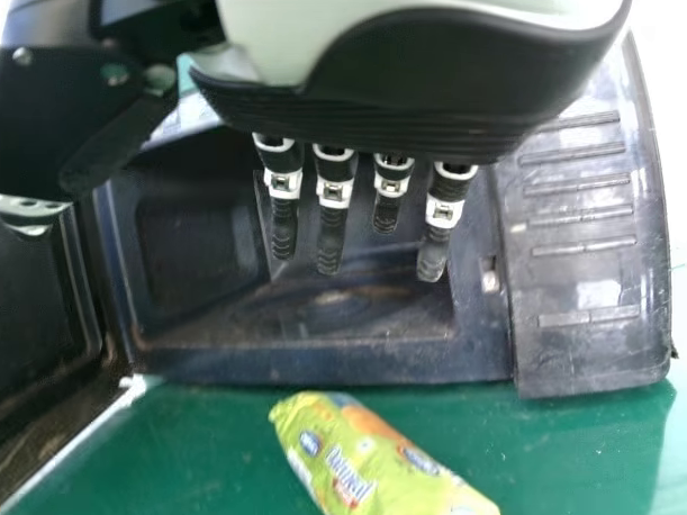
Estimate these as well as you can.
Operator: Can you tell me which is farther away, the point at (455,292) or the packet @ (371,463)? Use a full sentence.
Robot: Between the point at (455,292) and the packet @ (371,463), the more distant from the lens is the point at (455,292).
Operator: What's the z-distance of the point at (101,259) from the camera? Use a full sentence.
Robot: Looking through the camera, the point at (101,259) is about 0.360 m away.
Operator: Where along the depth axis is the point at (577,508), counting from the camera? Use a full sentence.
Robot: The camera depth at the point at (577,508) is 0.151 m.
